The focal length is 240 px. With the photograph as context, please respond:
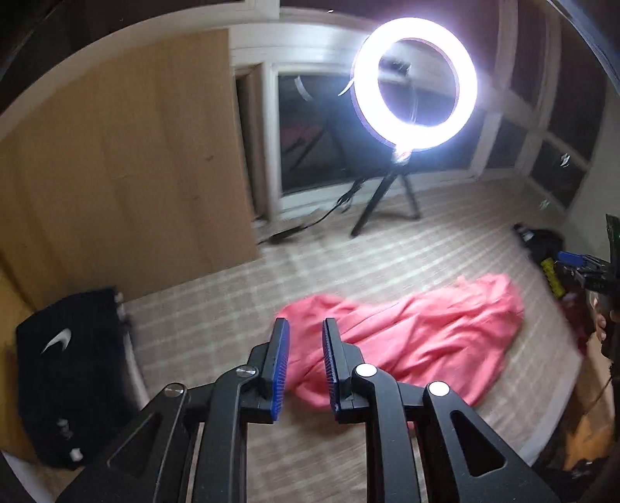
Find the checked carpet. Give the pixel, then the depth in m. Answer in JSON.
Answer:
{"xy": [388, 255], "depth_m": 0.454}

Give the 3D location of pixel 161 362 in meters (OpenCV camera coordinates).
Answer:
(-0.221, 0.156, 0.286)

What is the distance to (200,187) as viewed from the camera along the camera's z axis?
1.058 feet

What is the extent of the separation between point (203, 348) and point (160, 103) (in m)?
0.35

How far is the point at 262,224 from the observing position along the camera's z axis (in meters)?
0.50

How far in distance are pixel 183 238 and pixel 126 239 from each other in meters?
0.10

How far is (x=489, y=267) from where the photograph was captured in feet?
1.45

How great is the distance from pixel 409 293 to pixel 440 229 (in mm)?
234

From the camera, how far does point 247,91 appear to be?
0.34 m

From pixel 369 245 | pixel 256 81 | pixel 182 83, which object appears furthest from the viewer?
pixel 369 245

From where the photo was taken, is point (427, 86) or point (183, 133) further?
point (427, 86)

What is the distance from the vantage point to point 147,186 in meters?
0.28

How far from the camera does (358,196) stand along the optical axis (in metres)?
0.59

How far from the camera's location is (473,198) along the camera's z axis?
0.65 metres

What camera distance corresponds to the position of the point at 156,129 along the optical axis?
0.24 meters

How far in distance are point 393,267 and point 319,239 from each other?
156 mm

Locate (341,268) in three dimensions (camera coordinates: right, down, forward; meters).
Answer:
(0.063, 0.016, 0.429)

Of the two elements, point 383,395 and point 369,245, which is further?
point 369,245
